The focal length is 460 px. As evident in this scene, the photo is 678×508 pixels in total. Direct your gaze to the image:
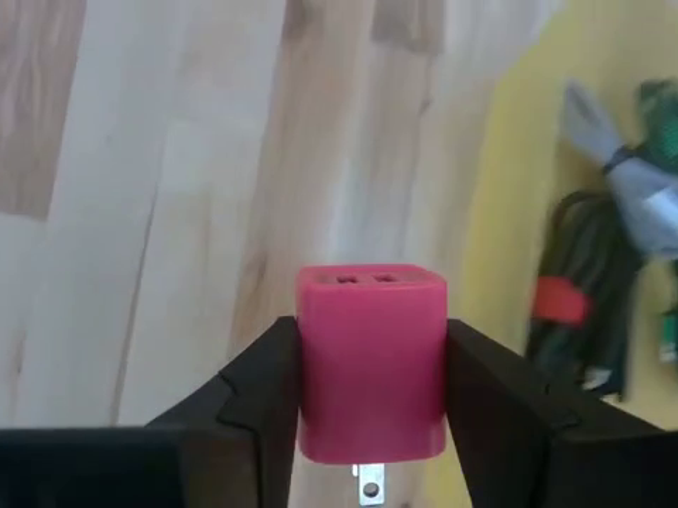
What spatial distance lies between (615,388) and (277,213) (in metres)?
0.190

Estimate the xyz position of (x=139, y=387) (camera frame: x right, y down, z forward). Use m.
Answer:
(-0.093, 0.062, 0.208)

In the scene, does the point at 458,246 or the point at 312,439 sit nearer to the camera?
the point at 312,439

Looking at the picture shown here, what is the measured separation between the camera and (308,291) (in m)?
0.094

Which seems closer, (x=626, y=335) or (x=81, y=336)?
(x=81, y=336)

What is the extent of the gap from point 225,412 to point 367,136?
190 millimetres

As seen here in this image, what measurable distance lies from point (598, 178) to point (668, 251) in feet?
0.189

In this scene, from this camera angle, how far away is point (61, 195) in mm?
202

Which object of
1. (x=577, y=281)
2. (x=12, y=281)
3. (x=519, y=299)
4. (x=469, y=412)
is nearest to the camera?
(x=469, y=412)

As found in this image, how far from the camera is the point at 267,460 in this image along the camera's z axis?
66mm

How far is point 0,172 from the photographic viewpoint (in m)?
0.197

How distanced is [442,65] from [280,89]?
0.086 metres

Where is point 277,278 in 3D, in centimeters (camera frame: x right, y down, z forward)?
(-3.0, 1.2, 22.2)

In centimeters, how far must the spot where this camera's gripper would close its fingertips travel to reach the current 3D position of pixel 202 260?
12.8

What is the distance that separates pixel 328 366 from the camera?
0.307 feet

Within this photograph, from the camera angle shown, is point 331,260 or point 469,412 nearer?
point 469,412

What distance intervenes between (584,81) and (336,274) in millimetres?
223

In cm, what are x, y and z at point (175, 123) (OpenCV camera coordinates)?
(-7.6, -6.1, 21.2)

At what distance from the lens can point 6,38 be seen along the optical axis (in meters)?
0.197

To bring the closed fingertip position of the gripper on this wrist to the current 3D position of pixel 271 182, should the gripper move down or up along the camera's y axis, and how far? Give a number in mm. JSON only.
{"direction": "up", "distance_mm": 54}

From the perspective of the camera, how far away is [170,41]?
21.2 centimetres

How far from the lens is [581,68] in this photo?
0.840ft

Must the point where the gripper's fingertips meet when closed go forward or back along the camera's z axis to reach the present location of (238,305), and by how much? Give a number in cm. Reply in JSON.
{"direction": "forward", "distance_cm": 10.8}

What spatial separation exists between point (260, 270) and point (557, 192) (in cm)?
16.5

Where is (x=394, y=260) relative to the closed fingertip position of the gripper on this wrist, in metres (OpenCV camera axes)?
(0.020, -0.016, 0.124)

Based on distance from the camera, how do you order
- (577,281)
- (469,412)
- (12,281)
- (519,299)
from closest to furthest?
(469,412), (12,281), (577,281), (519,299)

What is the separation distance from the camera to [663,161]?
225 mm
